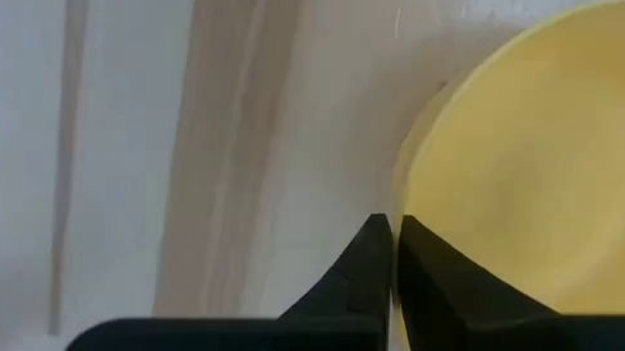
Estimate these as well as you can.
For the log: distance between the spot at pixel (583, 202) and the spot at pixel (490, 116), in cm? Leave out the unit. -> 5.1
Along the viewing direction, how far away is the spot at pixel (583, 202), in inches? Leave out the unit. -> 5.6
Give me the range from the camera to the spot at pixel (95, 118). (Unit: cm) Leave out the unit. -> 16.1
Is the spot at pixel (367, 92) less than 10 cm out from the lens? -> no
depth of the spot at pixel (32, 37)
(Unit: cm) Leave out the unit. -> 15.5
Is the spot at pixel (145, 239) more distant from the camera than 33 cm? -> no
